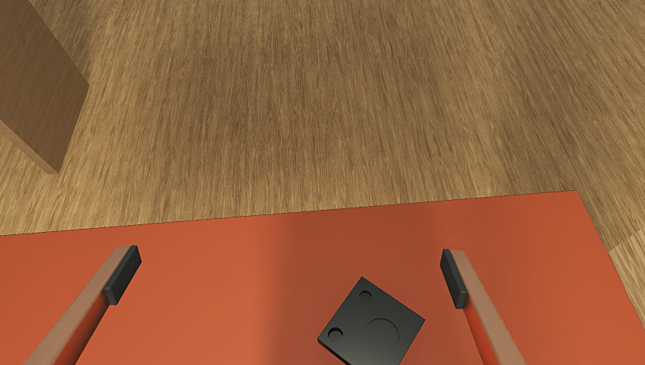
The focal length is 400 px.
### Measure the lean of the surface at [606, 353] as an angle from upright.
90°

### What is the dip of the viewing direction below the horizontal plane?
57°

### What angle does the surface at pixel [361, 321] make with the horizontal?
0°

